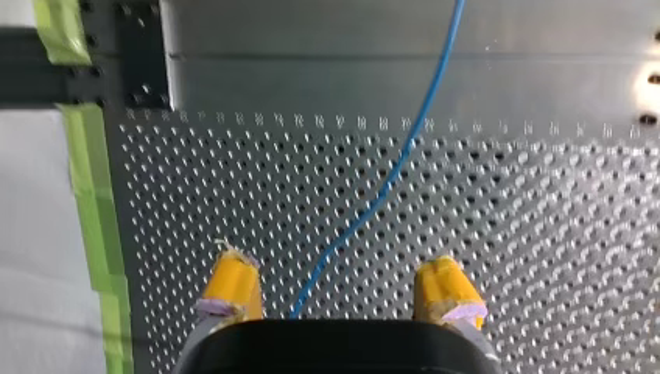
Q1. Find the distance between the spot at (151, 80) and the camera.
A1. 457 millimeters from the camera.

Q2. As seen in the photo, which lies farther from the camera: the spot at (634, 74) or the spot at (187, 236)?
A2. The spot at (187, 236), it's more distant.

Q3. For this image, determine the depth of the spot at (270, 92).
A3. Roughly 436 millimeters.

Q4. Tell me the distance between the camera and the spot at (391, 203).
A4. Close to 441 millimeters.

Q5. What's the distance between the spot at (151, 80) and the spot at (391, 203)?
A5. About 261 millimeters apart.

